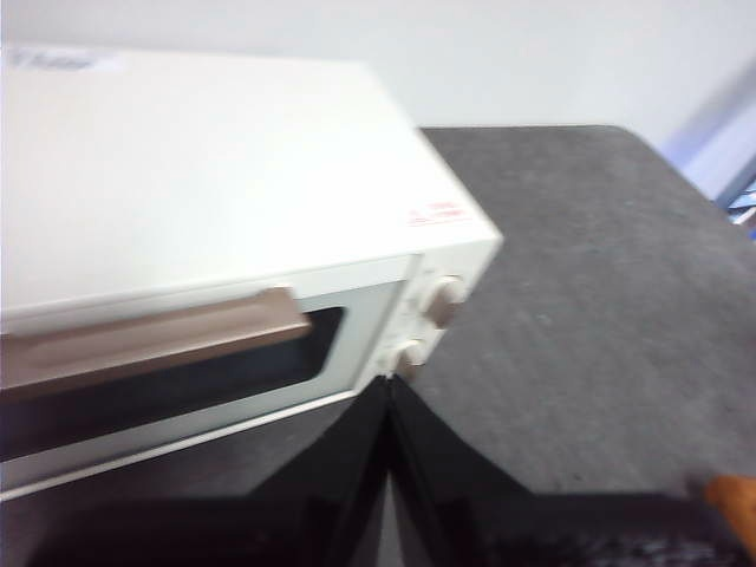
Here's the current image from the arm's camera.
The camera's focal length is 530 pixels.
On the wrist cam picture, the oven at column 202, row 190 is away from where the fingers aim, vertically, by 16 mm up.
Compared with the fingertips, the oven at column 202, row 190 sits off to the side by 101 mm to the left.
The oven at column 202, row 190 sits 291 mm from the camera.
